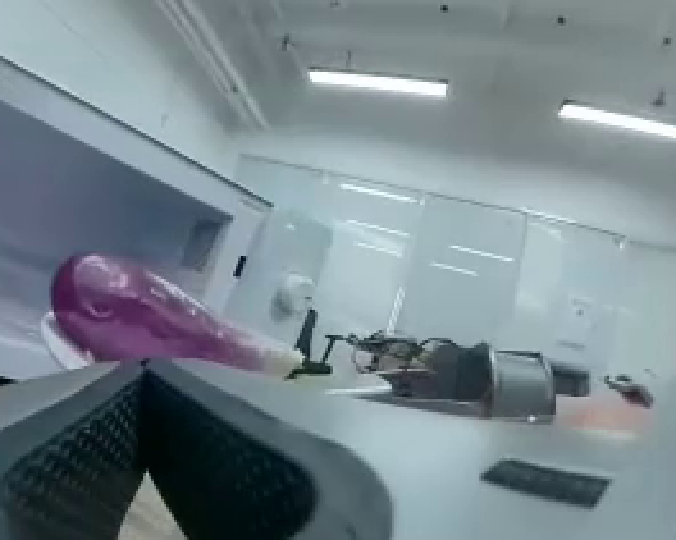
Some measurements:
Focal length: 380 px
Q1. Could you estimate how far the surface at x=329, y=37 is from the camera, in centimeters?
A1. about 369.2 cm

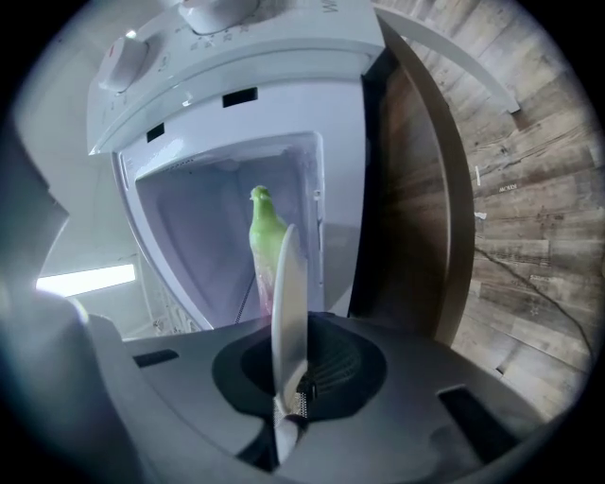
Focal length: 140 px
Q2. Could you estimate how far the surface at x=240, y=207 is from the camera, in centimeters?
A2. about 33.5 cm

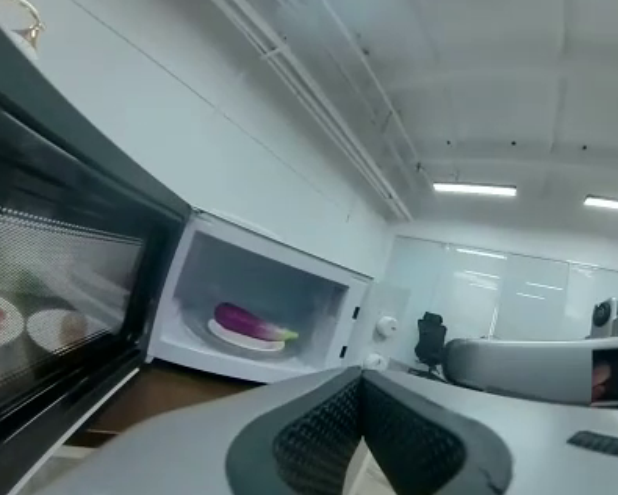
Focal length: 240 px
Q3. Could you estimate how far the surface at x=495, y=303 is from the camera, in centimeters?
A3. about 286.0 cm

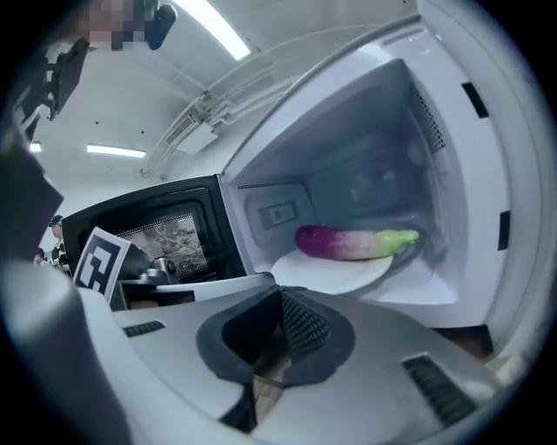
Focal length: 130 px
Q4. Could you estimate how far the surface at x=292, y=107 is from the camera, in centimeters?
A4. about 10.0 cm

